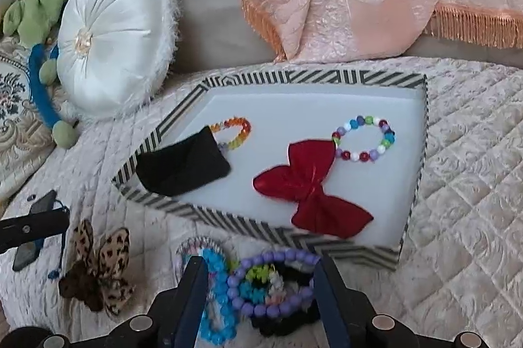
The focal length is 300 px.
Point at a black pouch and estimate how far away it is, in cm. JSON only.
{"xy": [183, 163], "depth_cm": 32.2}
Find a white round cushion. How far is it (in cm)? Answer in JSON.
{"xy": [112, 38], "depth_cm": 48.4}
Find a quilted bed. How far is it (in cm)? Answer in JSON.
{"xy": [498, 209], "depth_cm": 19.4}
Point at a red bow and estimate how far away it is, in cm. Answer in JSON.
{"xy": [310, 189], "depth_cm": 25.2}
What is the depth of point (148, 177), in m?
0.323
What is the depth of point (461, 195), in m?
0.219
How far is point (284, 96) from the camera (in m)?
0.403
